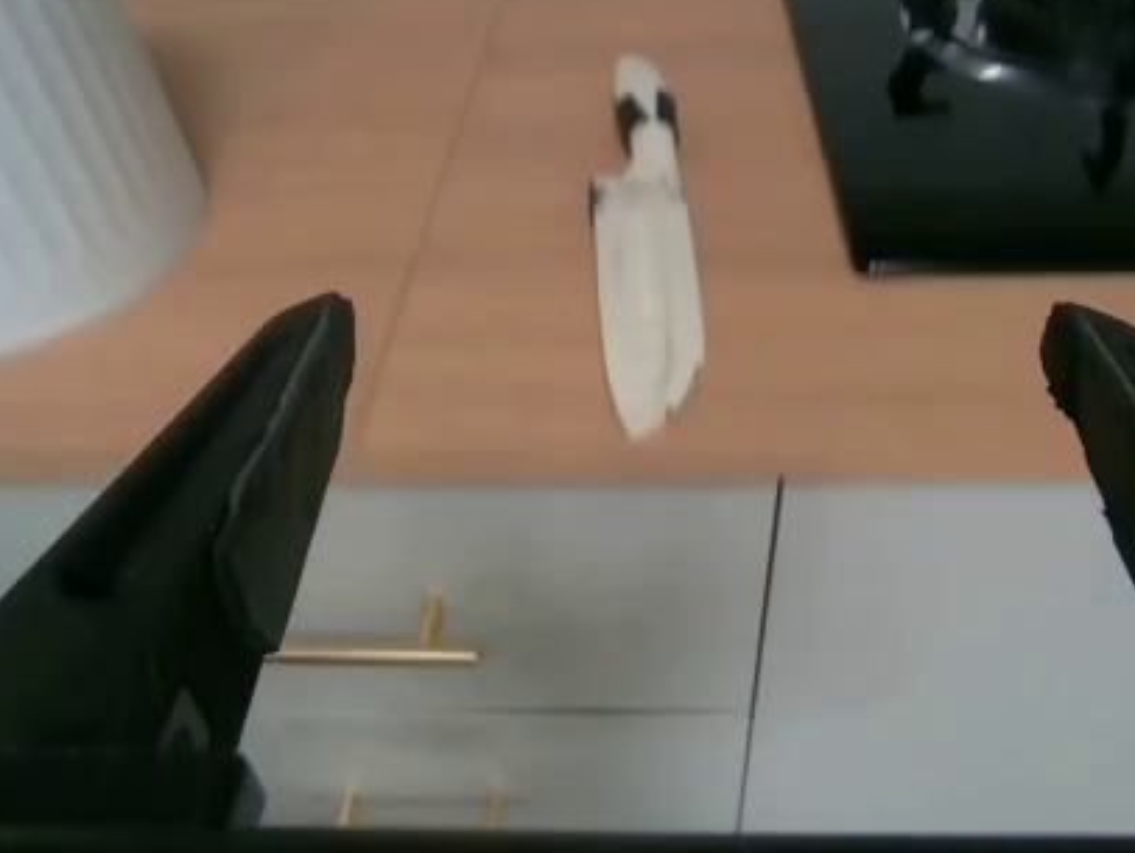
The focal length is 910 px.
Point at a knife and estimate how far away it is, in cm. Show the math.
Pixel: (652, 317)
Opposite edges: (597, 251), (692, 240)
Size in the image = sqrt((692 - 597)^2 + (251 - 240)^2) = 96 px
True size ≈ 4.0 cm
Depth = focal length * true size / size in the image = 910 * 4.0 / 96 = 37.9 cm
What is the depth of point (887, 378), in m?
0.35
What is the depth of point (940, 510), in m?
0.38
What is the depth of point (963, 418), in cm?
34.1
